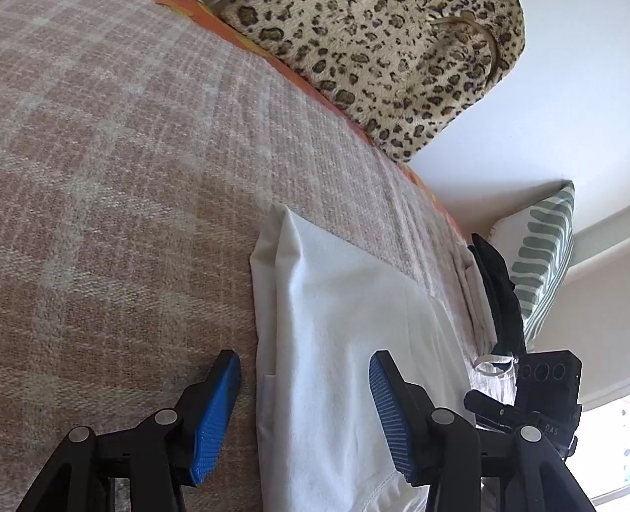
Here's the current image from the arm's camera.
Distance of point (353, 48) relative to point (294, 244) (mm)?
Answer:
319 millimetres
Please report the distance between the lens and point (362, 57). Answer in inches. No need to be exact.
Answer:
13 inches
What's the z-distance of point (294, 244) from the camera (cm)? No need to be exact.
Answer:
14 centimetres
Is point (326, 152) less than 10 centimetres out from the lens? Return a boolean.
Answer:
false
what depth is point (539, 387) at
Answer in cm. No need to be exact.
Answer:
25 centimetres
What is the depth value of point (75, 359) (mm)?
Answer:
74 millimetres
